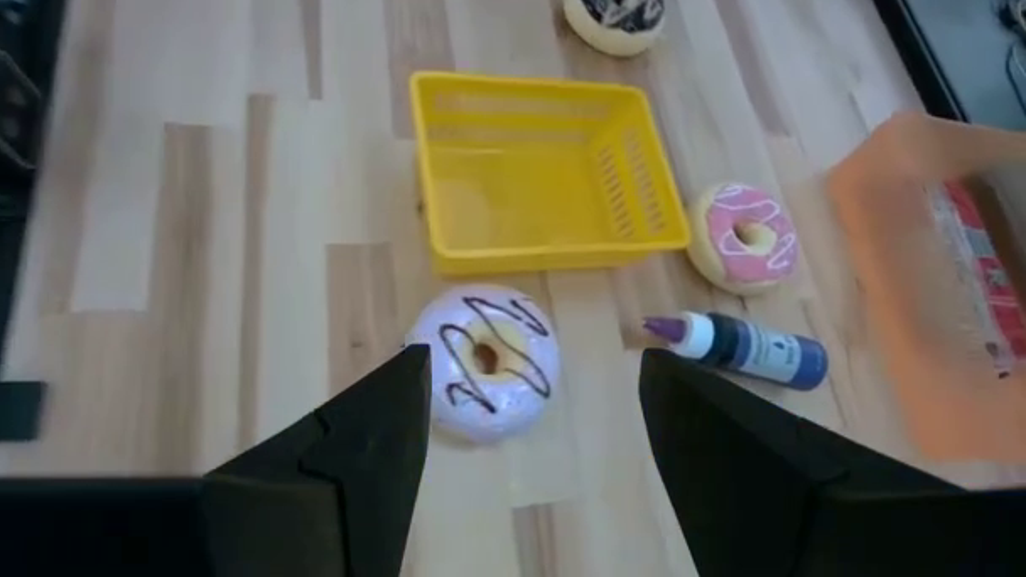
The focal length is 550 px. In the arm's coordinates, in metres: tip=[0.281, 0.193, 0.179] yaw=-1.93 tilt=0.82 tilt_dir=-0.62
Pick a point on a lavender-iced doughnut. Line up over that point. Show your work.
Lavender-iced doughnut: pixel (490, 361)
Spot straight below the gripper: (404, 461)
Offset right in the image ≈ 0.041 m
Offset up in the image ≈ 0.052 m
Image right, in the arm's axes = (cos(yaw), sin(yaw)) = (cos(-1.93), sin(-1.93)) = (-0.352, -0.936)
Image up, in the arm's axes = (-sin(yaw), cos(yaw)) = (0.936, -0.352)
Move = offset right × image right + offset up × image up = 0.041 × (-0.352, -0.936) + 0.052 × (0.936, -0.352) = (0.034, -0.057) m
Target = tip + move = (0.281, 0.193) + (0.034, -0.057) = (0.315, 0.136) m
Length of the move = √(0.034² + (-0.057)²) = 0.066 m
Lined up already (within 0.02 m)? 0.066 ≥ 0.02, so no
